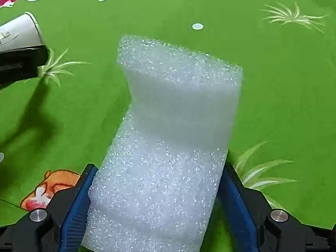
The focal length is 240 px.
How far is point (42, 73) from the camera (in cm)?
20.3
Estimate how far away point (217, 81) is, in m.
0.088
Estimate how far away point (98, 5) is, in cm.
27.4
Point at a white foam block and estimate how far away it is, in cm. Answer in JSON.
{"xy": [169, 153], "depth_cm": 9.7}
